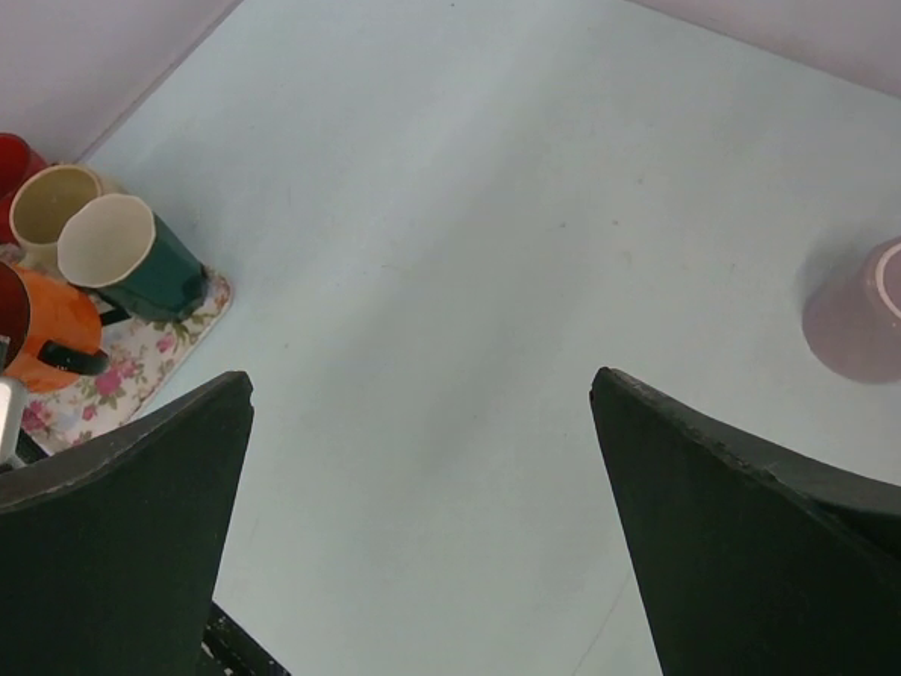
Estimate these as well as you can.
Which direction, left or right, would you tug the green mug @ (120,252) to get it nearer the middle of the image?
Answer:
Right
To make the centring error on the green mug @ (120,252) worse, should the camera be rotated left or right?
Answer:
Right
